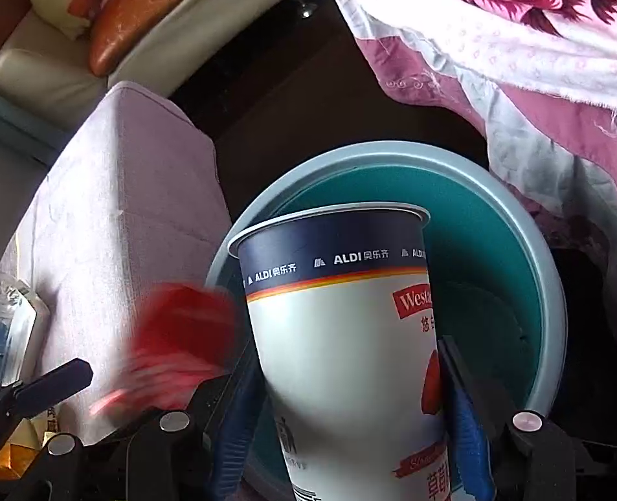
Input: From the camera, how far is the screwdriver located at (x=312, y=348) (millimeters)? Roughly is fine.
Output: Can't see any screwdriver.
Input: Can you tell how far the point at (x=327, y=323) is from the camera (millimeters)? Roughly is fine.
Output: 89 mm.
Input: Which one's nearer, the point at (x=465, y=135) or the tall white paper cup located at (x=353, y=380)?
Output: The tall white paper cup located at (x=353, y=380).
